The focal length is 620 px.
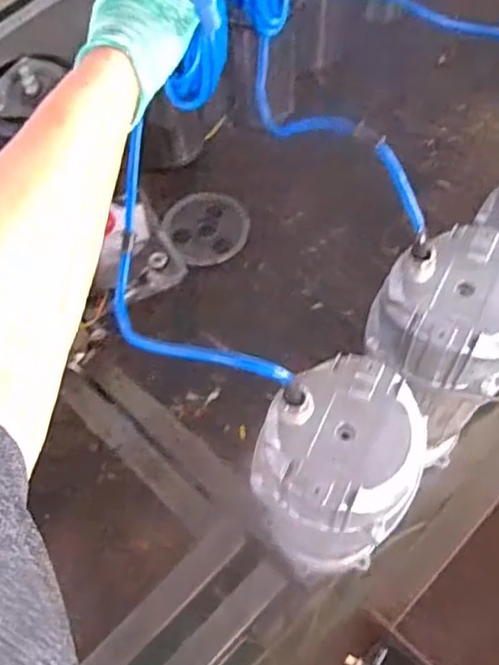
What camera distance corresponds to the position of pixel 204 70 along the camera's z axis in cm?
61.4

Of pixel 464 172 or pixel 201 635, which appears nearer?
pixel 201 635

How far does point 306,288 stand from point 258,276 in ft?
0.230

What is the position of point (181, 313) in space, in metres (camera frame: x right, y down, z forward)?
(-0.091, -0.024, 0.840)

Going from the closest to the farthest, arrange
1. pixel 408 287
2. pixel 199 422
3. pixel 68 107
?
pixel 68 107 < pixel 408 287 < pixel 199 422

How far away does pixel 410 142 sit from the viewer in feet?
3.239

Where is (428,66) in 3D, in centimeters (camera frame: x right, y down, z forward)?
(29.6, -43.8, 107.1)

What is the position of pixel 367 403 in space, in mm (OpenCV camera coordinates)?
(89, 54, 469)

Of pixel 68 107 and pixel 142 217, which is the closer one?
pixel 68 107

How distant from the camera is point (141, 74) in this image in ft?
1.526

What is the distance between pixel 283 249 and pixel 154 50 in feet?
1.524

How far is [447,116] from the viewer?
1.012 m

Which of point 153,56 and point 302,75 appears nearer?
point 153,56

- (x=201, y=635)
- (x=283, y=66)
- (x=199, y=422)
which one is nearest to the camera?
(x=201, y=635)

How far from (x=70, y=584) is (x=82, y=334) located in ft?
1.025

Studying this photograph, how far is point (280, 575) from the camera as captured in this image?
682 millimetres

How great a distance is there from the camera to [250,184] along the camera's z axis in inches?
37.63

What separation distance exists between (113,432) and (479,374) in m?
0.451

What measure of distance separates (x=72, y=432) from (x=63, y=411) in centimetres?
3.0

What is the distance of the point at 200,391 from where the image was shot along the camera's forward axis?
807 millimetres

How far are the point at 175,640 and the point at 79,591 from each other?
0.123 m

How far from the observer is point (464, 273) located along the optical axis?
520mm

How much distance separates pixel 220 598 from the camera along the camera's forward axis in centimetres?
68.0
